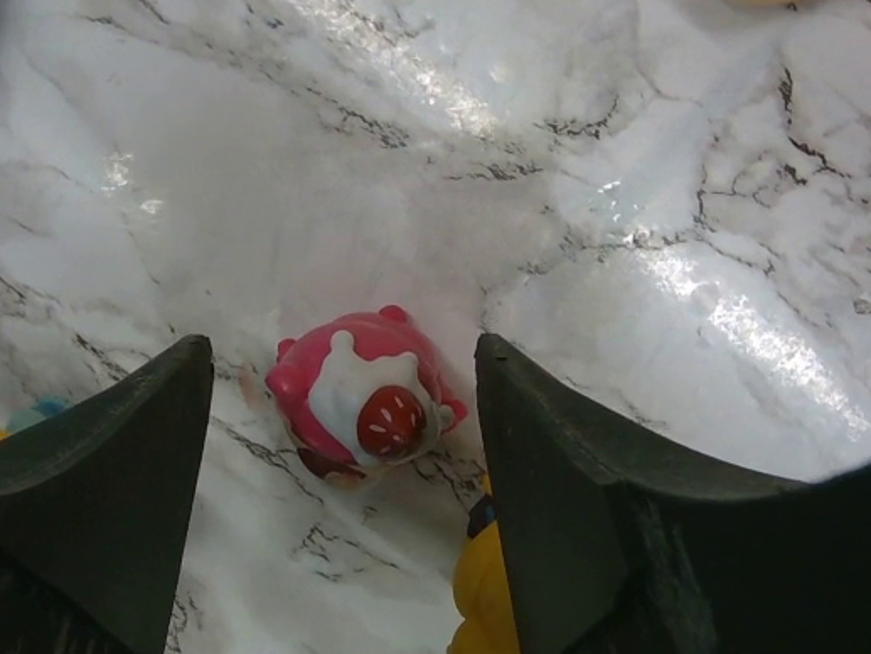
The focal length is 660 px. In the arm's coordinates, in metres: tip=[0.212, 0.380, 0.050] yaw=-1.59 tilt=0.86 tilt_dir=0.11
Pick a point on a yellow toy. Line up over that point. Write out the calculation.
Yellow toy: pixel (486, 641)
Spot straight below the gripper: (341, 352)
Gap right in the image ≈ 0.031 m
Gap up in the image ≈ -0.054 m
Image right, in the arm's axes = (cos(yaw), sin(yaw)) = (cos(-1.59), sin(-1.59)) = (-0.019, -1.000)
Image up, in the arm's axes = (-sin(yaw), cos(yaw)) = (1.000, -0.019)
Move = gap right × image right + gap up × image up = 0.031 × (-0.019, -1.000) + (-0.054) × (1.000, -0.019) = (-0.055, -0.030) m
Target = tip + move = (0.212, 0.380) + (-0.055, -0.030) = (0.157, 0.350) m
Distance to move = √((-0.055)² + (-0.030)²) = 0.063 m
Lined up to begin with (within 0.02 m)? 0.063 ≥ 0.02, so no
